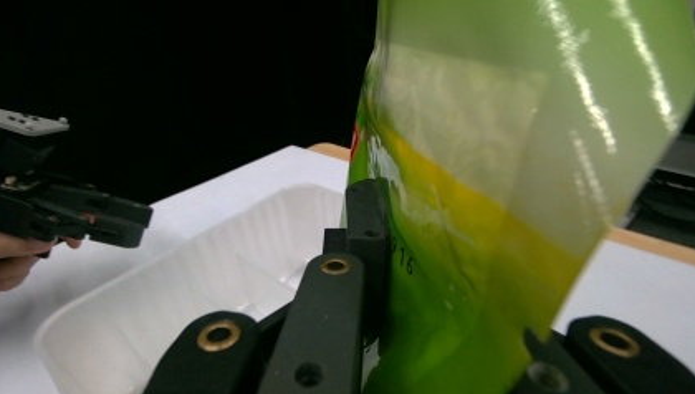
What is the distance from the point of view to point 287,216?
0.356 meters

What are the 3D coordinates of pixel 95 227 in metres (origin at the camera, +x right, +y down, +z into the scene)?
(-0.216, 0.026, 0.304)

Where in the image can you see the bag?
(508, 179)

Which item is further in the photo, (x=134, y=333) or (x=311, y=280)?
(x=134, y=333)

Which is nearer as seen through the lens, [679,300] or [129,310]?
[129,310]

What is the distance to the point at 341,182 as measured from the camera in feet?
1.759

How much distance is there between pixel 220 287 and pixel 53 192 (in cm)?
18.0

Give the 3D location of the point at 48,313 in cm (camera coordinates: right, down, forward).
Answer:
(-30.9, 12.1, 36.7)

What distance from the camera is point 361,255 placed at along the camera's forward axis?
0.271ft

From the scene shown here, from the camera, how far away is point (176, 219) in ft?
1.618

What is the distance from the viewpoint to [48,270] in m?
0.423

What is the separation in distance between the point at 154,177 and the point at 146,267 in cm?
71.7

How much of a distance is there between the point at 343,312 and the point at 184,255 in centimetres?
25.4

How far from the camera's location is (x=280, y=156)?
2.114 feet

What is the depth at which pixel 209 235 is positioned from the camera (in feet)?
0.964

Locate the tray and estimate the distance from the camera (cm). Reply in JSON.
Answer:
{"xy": [202, 278], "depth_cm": 29.6}

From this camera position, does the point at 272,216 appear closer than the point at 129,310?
No

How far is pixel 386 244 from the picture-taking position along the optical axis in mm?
84

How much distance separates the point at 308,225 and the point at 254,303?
0.091m
